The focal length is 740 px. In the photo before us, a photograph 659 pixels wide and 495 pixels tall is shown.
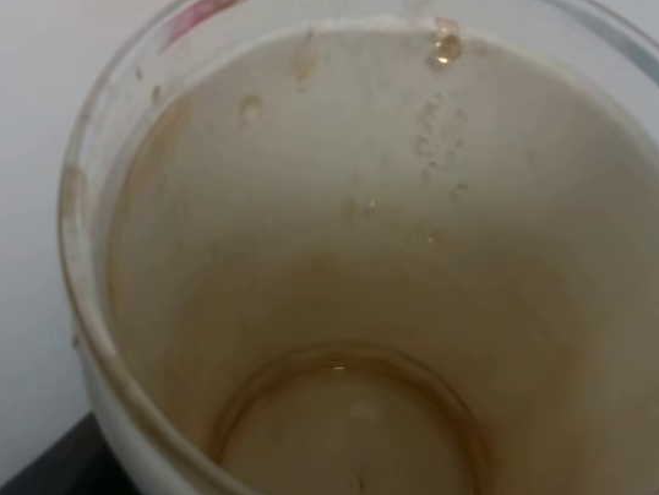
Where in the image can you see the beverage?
[352,450]

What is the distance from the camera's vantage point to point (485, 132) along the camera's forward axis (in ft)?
0.45

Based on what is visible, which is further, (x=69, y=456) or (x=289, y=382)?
(x=289, y=382)

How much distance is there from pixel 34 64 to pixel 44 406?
107 millimetres

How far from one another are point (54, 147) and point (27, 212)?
0.02m

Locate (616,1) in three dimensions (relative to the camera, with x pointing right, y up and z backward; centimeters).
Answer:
(10.4, 8.9, -27.1)

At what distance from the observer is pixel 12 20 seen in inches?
8.92

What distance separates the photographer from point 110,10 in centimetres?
23.5

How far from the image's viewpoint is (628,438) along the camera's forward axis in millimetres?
106

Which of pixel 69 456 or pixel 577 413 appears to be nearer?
pixel 69 456

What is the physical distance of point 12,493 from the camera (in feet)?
0.27

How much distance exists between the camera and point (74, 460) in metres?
0.09

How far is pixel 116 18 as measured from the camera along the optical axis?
23.3 cm

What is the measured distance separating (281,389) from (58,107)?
0.335ft

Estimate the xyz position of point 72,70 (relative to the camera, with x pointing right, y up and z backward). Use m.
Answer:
(-0.073, 0.050, -0.217)

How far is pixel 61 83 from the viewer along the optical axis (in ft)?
0.70
